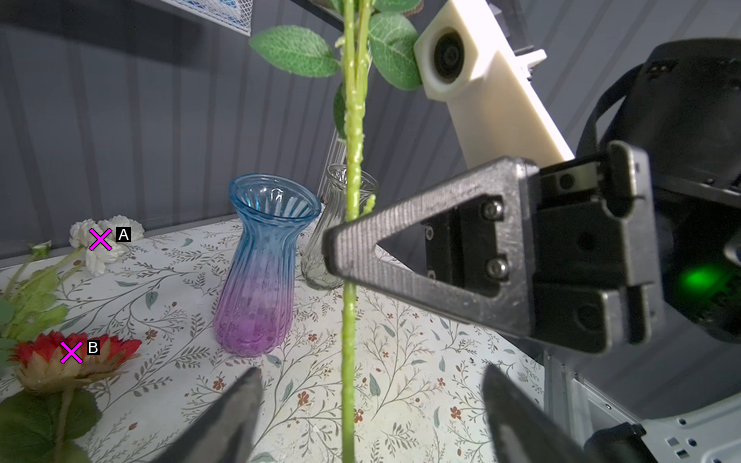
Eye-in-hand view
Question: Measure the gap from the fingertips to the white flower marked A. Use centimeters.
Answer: around 44.0cm

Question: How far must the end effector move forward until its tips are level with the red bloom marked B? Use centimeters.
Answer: around 11.4cm

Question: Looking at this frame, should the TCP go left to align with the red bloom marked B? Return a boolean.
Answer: true

